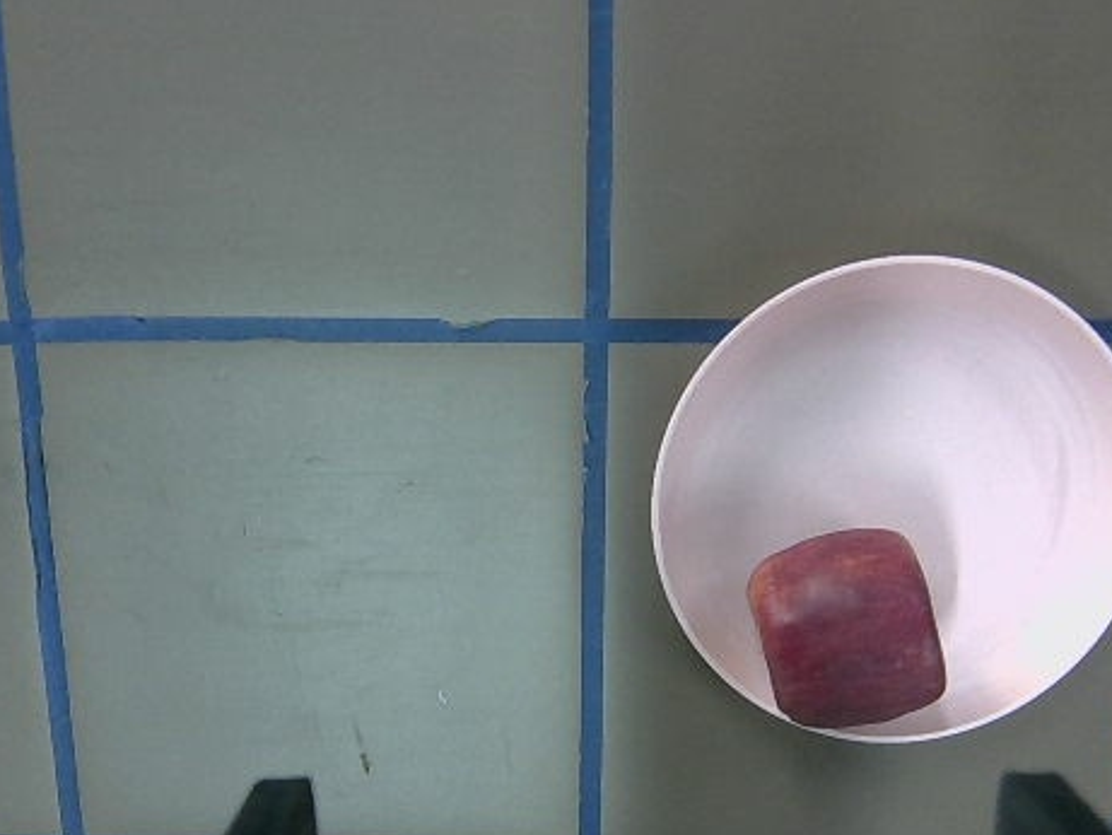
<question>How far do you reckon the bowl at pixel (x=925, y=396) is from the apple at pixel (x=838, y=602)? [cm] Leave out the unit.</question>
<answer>10.6</answer>
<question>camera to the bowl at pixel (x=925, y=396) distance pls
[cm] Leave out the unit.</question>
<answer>45.9</answer>
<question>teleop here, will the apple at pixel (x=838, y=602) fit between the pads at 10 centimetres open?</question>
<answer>Yep.</answer>
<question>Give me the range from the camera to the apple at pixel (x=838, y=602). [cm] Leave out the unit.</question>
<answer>40.8</answer>
